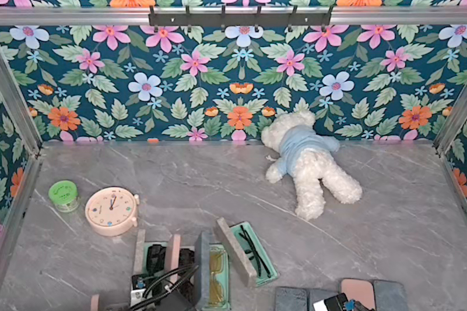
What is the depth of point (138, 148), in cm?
122.8
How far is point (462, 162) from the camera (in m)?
1.18
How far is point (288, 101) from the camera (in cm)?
115.9
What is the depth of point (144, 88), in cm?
112.2
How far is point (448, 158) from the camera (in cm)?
125.2
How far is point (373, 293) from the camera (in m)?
0.91
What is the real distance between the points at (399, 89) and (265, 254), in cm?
56.9
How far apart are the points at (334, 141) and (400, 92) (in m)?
0.22
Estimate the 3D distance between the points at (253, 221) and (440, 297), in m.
0.45
